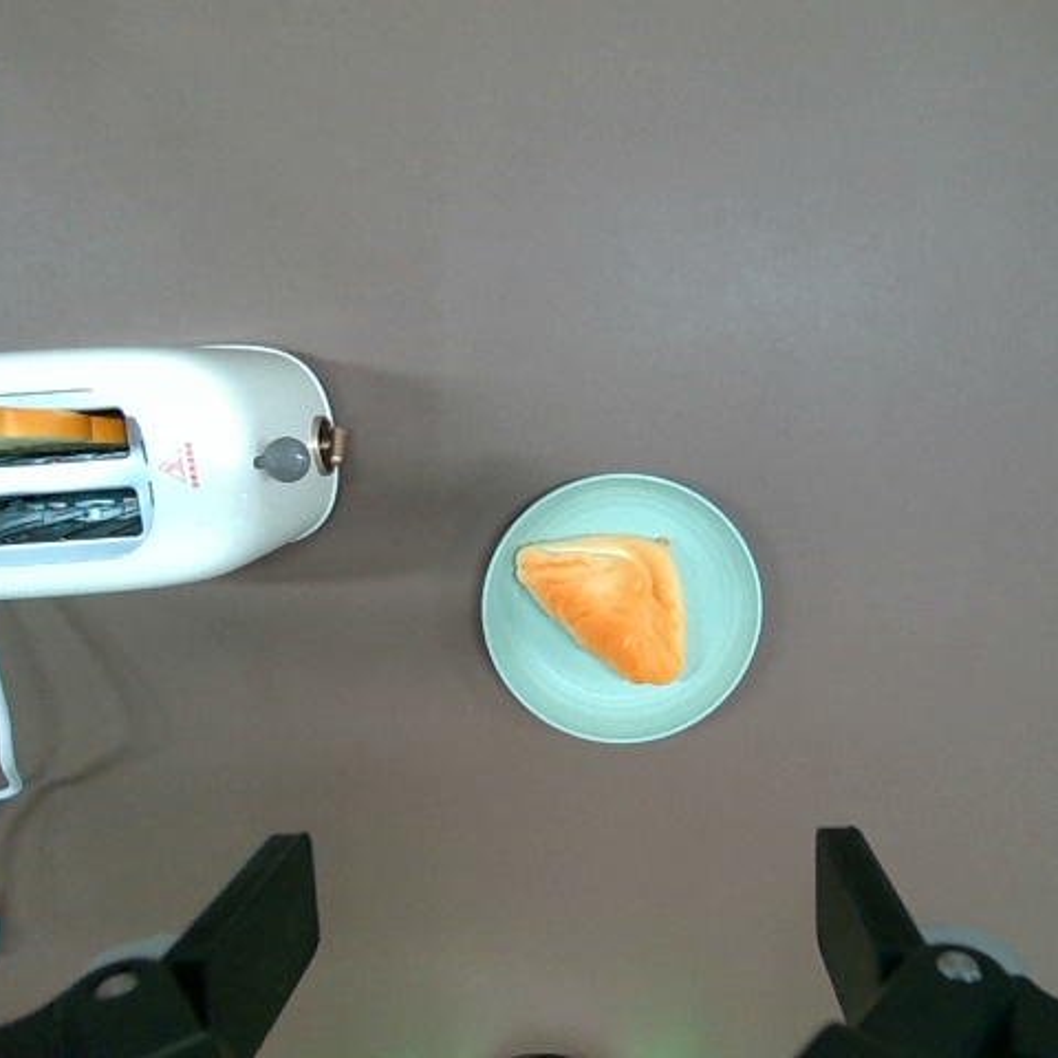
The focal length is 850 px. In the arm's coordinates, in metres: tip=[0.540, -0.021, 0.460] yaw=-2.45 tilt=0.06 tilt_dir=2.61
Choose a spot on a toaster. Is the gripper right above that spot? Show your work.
Toaster: at (217, 474)
Spot straight below the gripper: (601, 486)
Offset right in the picture ≈ -0.198 m
Offset up in the picture ≈ 0.033 m
Picture right, in the arm's axes = (cos(yaw), sin(yaw)) = (cos(-2.45), sin(-2.45)) = (-0.770, -0.638)
Picture up, in the arm's axes = (-sin(yaw), cos(yaw)) = (0.638, -0.770)
Move = offset right × picture right + offset up × picture up = -0.198 × (-0.770, -0.638) + 0.033 × (0.638, -0.770) = (0.174, 0.101) m
New position = tip + move = (0.540, -0.021) + (0.174, 0.101) = (0.714, 0.080) m
Distance to move = √(0.174² + 0.101²) = 0.201 m
Lined up (within 0.02 m)? 0.201 ≥ 0.02, so no
